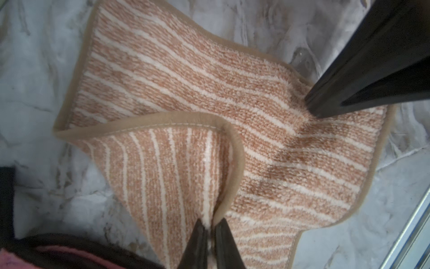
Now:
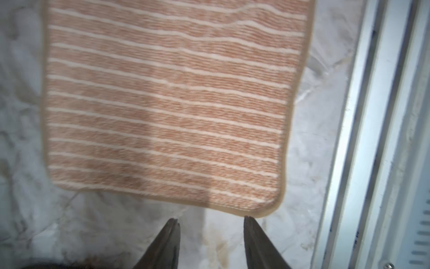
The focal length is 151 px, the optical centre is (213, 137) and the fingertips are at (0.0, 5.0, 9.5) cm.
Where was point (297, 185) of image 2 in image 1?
[372, 232]
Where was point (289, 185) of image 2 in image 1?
[366, 229]
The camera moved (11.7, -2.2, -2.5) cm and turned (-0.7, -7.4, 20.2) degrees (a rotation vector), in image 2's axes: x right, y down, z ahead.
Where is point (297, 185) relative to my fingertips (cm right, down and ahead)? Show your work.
Same point in image 1: (372, 232)
Lens distortion: small
Corrected for the turn = (372, 232) rotated by (0.7, 7.4, -20.2) degrees = (448, 172)
Disparity in x = 448 - 297 = 151 px
Pixels from centre = 448 - 213 = 235 px
Depth = (focal length × move right - pixels from centre × move ahead) / disparity = (151 × 11.7 - 235 × (-2.5)) / 151 = (1766.7 - (-587.5)) / 151 = 2354.2 / 151 = 15.6 cm
Right of the camera ≈ 8.8 cm
Down from the camera ≈ 4.7 cm
Offset = (right, down, depth) - fingertips = (8.8, 4.7, 15.6) - (0.0, 5.0, 9.5) = (8.8, -0.3, 6.1) cm
Is that point where the fingertips would close? no
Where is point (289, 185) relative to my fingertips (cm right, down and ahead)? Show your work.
Same point in image 1: (366, 229)
Lens distortion: small
Corrected for the turn = (366, 229) rotated by (0.7, 7.4, -20.2) degrees = (438, 170)
Disparity in x = 438 - 289 = 149 px
Pixels from centre = 438 - 213 = 225 px
Depth = (focal length × move right - pixels from centre × move ahead) / disparity = (151 × 11.7 - 225 × (-2.5)) / 149 = (1766.7 - (-562.5)) / 149 = 2329.2 / 149 = 15.6 cm
Right of the camera ≈ 7.9 cm
Down from the camera ≈ 4.7 cm
Offset = (right, down, depth) - fingertips = (7.9, 4.7, 15.6) - (0.0, 5.0, 9.5) = (7.9, -0.3, 6.1) cm
Is that point where the fingertips would close? no
